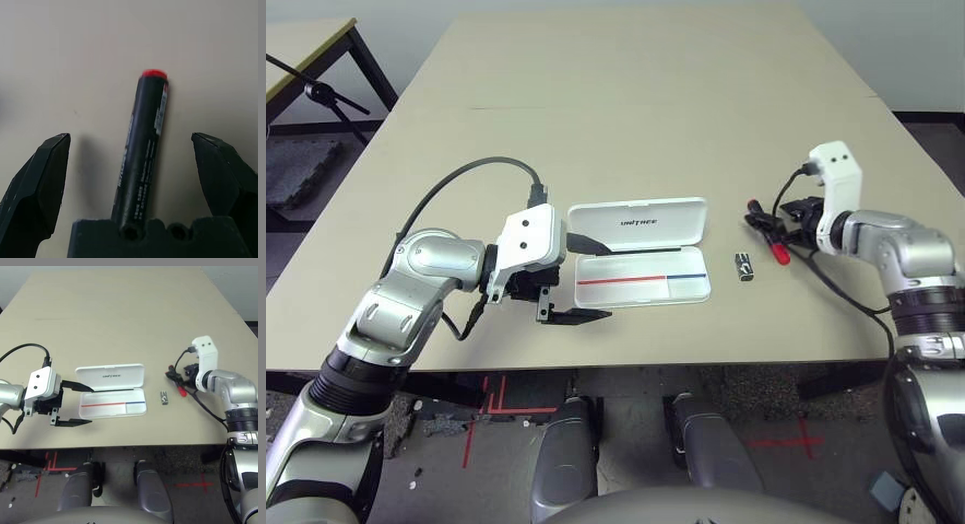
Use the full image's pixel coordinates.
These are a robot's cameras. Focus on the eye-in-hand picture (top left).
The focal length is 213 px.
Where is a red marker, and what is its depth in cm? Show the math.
Location: (142, 145)
Edge pixels: (125, 150), (155, 156)
Apparent span = sqrt((155 - 125)^2 + (156 - 150)^2) = 31 px
Real span ≈ 1.7 cm
Distance from the camera = focal length * real span / apparent span = 213 * 1.7 / 31 = 11.7 cm
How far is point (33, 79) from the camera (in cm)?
14.3
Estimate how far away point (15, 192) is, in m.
0.08
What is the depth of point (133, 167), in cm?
11.2
